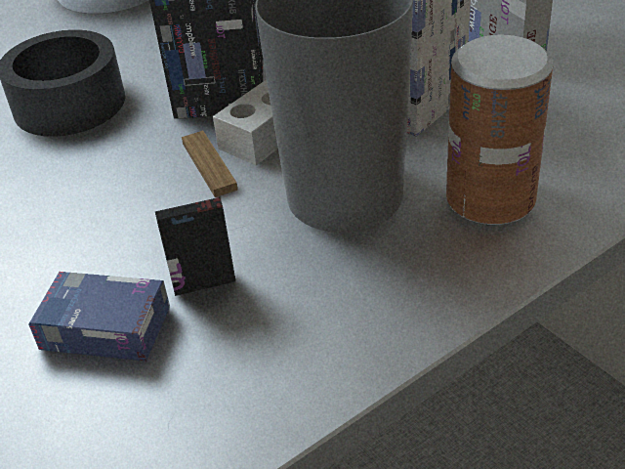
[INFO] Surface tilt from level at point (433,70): 90°
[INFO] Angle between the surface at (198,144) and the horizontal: 0°
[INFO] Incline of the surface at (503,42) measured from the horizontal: 0°
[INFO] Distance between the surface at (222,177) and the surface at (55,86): 170 mm
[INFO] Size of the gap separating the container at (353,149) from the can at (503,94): 27 mm
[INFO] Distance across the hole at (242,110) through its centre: 21 mm
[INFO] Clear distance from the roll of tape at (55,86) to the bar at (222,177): 84 mm
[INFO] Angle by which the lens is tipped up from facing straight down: 49°
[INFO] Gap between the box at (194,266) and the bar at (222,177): 88 mm
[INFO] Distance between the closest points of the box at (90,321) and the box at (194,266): 10 mm
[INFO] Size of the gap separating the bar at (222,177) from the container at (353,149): 40 mm
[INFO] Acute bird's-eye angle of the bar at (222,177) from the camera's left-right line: 66°
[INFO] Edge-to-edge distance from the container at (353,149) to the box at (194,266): 67 mm
